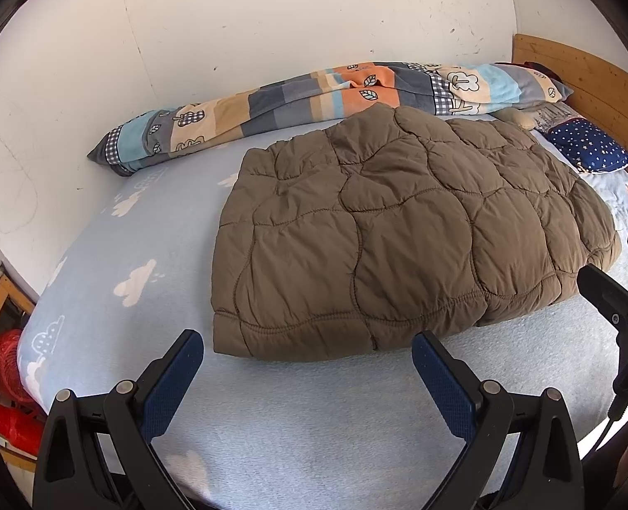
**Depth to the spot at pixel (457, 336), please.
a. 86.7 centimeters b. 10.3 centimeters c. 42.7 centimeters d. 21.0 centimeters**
d

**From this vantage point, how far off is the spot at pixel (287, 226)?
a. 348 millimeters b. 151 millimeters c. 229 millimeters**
c

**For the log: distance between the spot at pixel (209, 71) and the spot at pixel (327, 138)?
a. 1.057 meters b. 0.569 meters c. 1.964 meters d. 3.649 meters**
a

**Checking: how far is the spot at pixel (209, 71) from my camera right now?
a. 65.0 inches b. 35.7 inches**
b

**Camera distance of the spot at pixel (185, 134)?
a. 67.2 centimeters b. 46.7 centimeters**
a

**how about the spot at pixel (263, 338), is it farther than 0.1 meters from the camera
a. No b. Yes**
b

